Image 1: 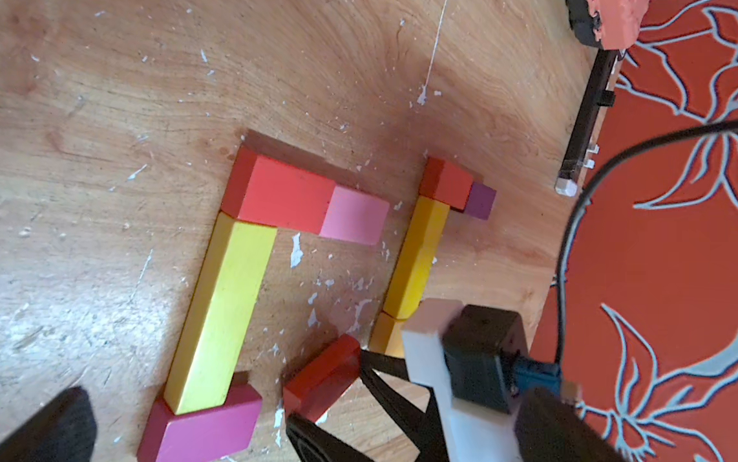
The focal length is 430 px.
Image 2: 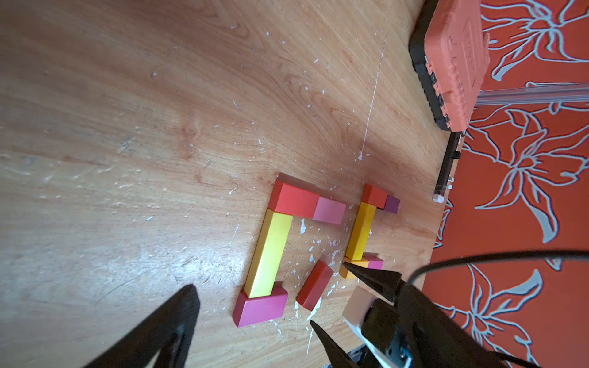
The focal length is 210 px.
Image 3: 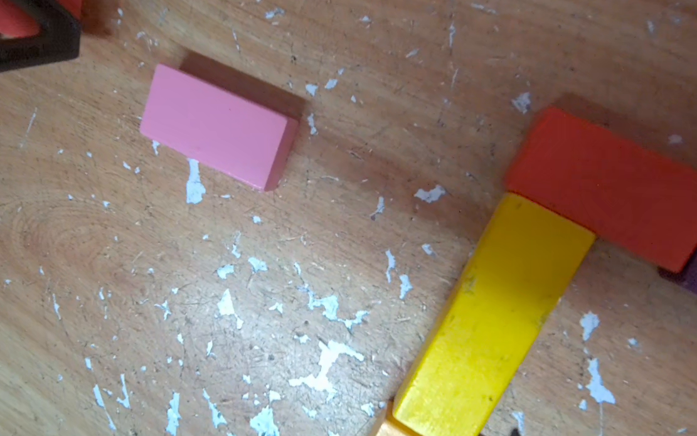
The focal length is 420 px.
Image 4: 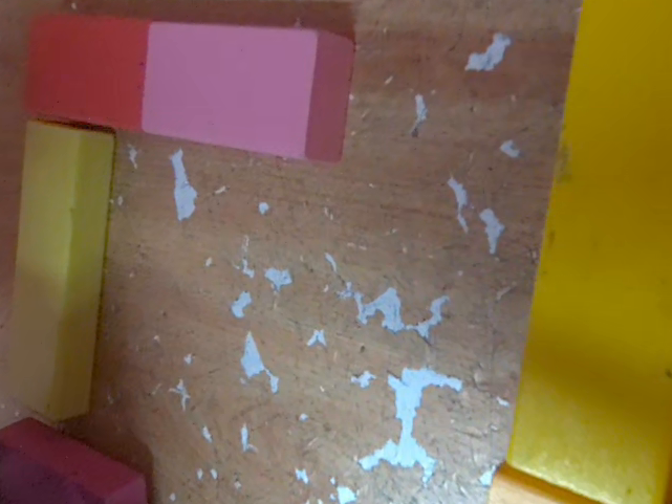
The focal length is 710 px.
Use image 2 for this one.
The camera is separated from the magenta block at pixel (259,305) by 8.9 in.
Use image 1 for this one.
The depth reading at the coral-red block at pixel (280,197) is 8.3 in.
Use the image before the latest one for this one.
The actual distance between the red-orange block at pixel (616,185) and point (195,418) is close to 7.7 in.
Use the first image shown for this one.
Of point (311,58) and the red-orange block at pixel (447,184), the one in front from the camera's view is point (311,58).
